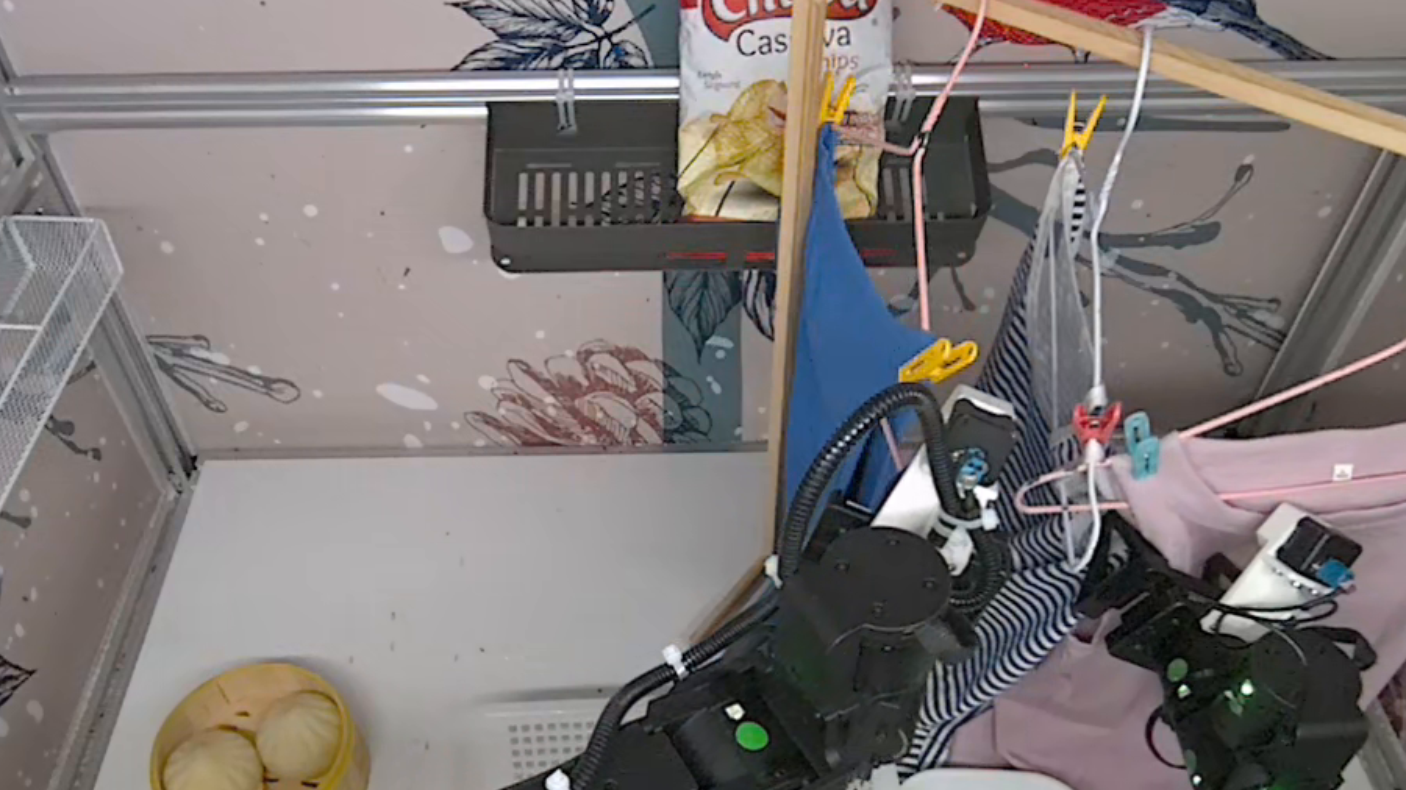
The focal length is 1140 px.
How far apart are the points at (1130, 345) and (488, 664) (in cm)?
76.0
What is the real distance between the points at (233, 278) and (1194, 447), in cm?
89.3
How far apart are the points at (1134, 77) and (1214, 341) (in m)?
0.717
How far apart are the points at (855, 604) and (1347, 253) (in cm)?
87.0
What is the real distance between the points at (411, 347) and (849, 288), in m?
0.568
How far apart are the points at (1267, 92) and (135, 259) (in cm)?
94.6
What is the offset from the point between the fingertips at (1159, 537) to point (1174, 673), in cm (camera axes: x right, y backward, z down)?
-3.1, 9.0, 8.7
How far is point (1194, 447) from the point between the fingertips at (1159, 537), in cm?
15.9
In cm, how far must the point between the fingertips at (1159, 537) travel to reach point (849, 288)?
28.8
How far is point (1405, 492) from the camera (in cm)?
70.6
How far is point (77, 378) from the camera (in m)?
1.112
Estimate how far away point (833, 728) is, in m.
0.514
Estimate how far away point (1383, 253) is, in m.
1.052
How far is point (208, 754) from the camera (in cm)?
92.6
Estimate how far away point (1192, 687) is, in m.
0.708
